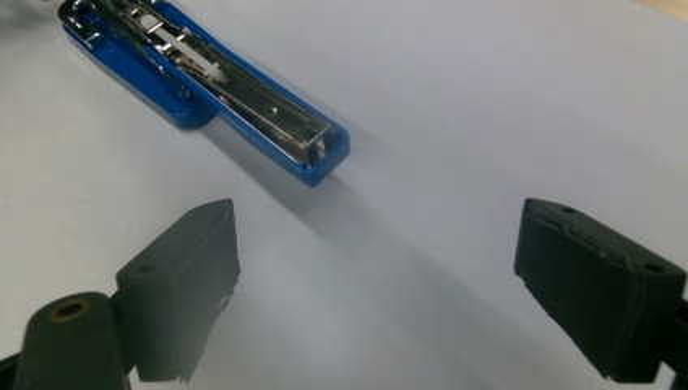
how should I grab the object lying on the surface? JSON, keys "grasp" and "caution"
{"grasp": "close the fingers across its narrow width, near the middle of the body", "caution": "keep the grip moderate so it doesn't get squeezed shut or pivot on its hinge"}

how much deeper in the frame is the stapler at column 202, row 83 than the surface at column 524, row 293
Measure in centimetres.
~2.3 centimeters

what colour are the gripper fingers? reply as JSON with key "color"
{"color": "black"}

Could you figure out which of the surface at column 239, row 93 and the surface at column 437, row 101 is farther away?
the surface at column 437, row 101

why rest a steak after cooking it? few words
So it keeps more of its juices when cut

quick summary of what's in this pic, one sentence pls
A blue stapler with its metal inner parts showing lies on a white surface, with two dark gripper fingers open in the foreground.

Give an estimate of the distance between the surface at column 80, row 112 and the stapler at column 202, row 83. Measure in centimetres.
~8.9 centimeters

